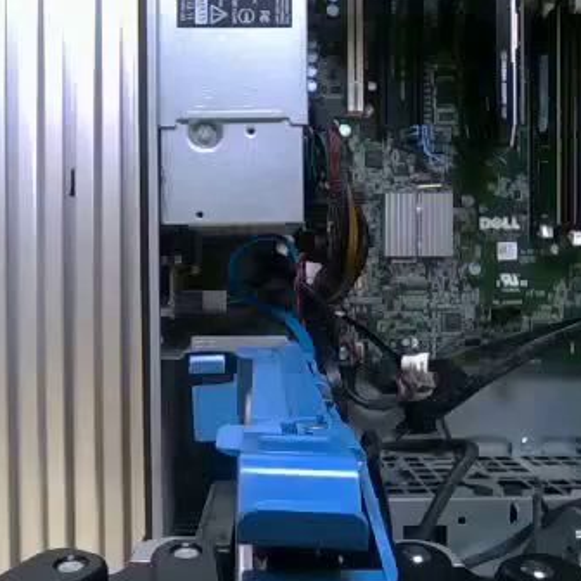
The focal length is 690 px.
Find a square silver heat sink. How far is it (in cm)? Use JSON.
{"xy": [422, 222], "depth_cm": 43.4}
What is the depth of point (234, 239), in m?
0.38
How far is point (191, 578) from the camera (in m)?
0.10
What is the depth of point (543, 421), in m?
0.46
